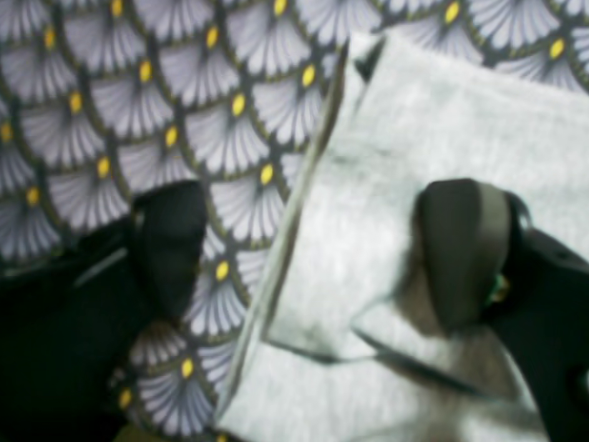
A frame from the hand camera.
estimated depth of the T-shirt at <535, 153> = 111 mm
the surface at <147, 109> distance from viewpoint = 128 mm
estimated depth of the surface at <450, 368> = 108 mm
